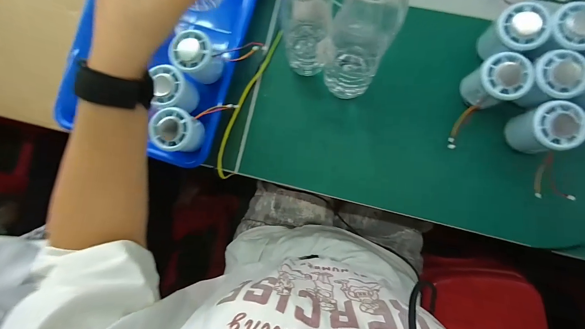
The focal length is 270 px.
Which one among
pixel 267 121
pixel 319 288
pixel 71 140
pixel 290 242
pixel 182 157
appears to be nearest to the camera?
pixel 71 140

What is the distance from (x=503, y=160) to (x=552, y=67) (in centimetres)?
12.8

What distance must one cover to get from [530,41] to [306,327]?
0.407 m

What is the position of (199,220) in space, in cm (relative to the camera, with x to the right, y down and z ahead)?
(-28.8, 17.3, 82.6)

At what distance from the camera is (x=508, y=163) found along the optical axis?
0.375m

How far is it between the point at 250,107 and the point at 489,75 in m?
0.312

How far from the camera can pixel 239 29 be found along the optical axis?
15.24 inches

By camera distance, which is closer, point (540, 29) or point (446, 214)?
point (540, 29)

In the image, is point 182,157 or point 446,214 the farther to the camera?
point 446,214

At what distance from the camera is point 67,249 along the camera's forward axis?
240 millimetres

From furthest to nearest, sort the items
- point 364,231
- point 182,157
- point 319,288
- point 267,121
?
1. point 364,231
2. point 267,121
3. point 182,157
4. point 319,288

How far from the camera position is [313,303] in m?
0.267

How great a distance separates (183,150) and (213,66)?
0.136 meters

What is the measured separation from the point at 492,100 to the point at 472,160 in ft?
0.373

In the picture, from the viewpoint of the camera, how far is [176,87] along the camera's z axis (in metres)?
0.348

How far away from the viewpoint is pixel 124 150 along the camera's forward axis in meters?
0.250

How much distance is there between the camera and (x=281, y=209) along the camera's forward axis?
1.808ft

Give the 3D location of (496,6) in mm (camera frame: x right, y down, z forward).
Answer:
(273, -210, 355)

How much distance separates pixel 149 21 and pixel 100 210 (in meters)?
0.180

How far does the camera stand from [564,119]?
310 mm

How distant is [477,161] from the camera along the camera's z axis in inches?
16.07

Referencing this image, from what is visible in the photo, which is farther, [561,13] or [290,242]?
[290,242]

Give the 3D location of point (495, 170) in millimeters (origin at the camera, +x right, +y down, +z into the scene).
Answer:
(298, 9, 390)
